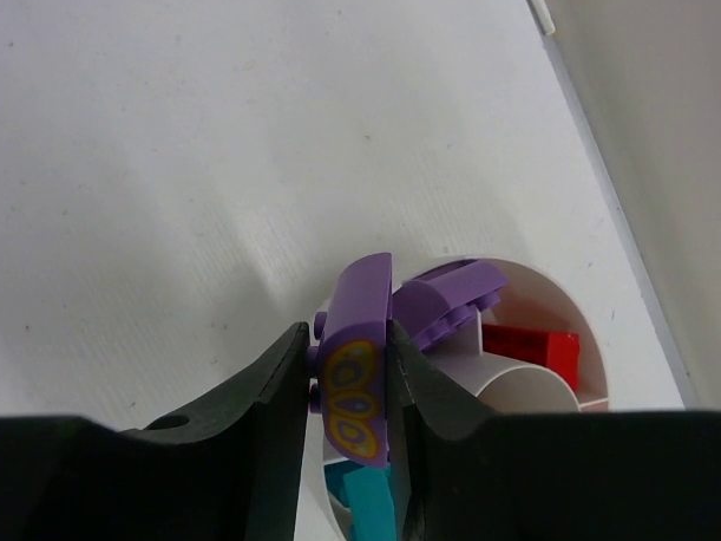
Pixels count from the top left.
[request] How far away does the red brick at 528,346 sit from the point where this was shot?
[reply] 0.22 metres
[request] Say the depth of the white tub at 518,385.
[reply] 0.20 metres
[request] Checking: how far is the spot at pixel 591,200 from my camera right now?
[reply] 0.35 metres
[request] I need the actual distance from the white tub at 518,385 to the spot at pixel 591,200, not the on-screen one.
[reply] 0.21 metres
